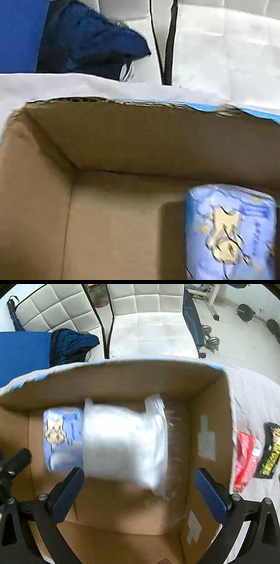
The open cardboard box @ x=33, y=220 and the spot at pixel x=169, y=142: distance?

Approx. 98 millimetres

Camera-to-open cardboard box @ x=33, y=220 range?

Approx. 161 millimetres

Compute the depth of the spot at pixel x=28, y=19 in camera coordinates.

Approx. 559 millimetres

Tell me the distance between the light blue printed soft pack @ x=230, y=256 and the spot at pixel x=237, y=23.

Approx. 754 millimetres

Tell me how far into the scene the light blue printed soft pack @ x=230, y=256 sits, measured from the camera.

Approx. 169 millimetres

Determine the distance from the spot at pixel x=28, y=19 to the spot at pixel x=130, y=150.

Approx. 541 millimetres

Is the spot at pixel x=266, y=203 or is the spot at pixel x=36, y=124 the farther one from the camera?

The spot at pixel x=266, y=203

